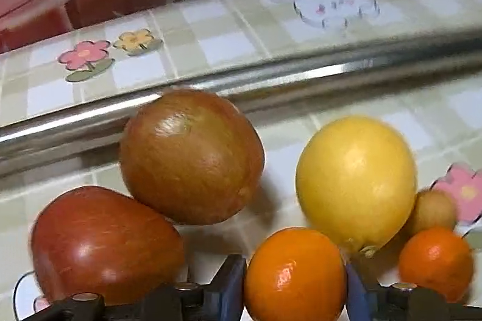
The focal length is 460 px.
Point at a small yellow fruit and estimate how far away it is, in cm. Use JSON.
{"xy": [434, 210], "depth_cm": 20.2}
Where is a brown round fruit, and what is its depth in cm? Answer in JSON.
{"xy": [191, 155], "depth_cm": 18.0}
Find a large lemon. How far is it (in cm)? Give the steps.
Location: (356, 169)
Edges: (307, 144), (407, 218)
Size in the image = sqrt((407 - 307)^2 + (218 - 144)^2) = 124 px
Physical size ≈ 5.5 cm
Depth = focal length * physical size / size in the image = 460 * 5.5 / 124 = 20.4 cm
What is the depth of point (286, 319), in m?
0.13
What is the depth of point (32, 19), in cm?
47.3
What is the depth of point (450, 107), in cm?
28.6
